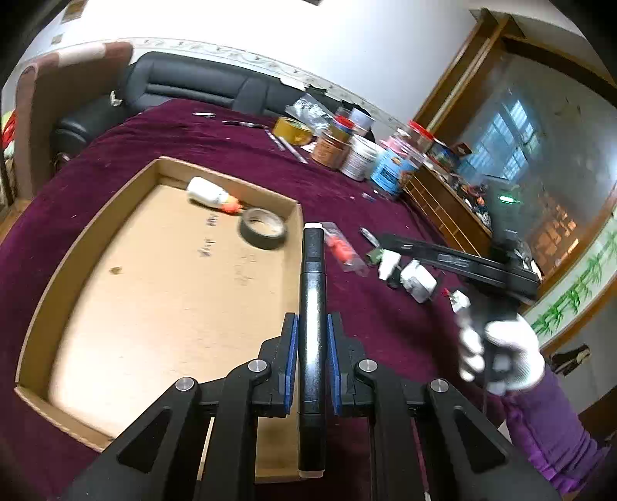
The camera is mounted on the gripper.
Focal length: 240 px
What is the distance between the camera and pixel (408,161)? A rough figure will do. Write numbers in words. five hundred twenty-one millimetres
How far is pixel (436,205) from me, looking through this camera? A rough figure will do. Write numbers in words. one thousand one hundred eighty millimetres
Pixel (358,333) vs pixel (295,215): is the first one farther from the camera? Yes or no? no
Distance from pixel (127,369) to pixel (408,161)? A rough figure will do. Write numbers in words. six hundred forty-two millimetres
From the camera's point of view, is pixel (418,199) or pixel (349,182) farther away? pixel (418,199)
